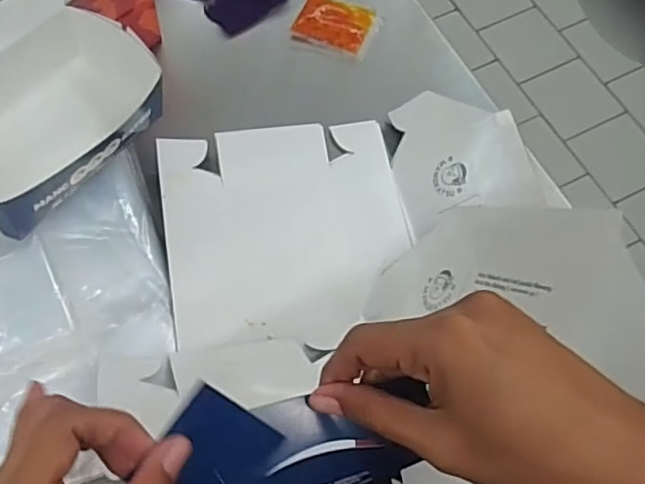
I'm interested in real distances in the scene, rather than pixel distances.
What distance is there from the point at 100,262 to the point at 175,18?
312 millimetres

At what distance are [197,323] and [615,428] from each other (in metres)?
0.35

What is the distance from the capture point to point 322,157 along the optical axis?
608mm

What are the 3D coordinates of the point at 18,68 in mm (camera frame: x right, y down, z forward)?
(-262, -149, 508)

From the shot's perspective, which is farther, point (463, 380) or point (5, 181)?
point (5, 181)

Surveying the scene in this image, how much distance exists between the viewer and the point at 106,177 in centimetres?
55.4

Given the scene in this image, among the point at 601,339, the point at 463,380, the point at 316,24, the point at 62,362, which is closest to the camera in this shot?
the point at 463,380

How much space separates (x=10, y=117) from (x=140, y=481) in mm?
385

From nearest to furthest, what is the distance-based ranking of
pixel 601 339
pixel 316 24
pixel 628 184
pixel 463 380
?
pixel 463 380 < pixel 316 24 < pixel 601 339 < pixel 628 184

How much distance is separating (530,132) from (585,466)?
1415 mm

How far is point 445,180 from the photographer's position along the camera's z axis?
571 millimetres

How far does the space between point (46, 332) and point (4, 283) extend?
56mm

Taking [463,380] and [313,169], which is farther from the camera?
[313,169]

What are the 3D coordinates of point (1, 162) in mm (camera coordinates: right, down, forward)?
(-276, -68, 504)

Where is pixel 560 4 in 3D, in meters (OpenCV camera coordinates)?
(0.613, -0.620, 1.688)

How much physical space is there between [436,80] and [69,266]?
0.40 m

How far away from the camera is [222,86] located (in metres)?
0.64

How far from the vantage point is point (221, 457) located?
268mm

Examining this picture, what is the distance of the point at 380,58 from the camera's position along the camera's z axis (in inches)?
25.93

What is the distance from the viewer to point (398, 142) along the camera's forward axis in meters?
0.62

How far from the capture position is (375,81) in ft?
2.11

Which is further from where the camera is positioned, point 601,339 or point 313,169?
point 601,339

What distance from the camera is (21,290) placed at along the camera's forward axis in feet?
1.57
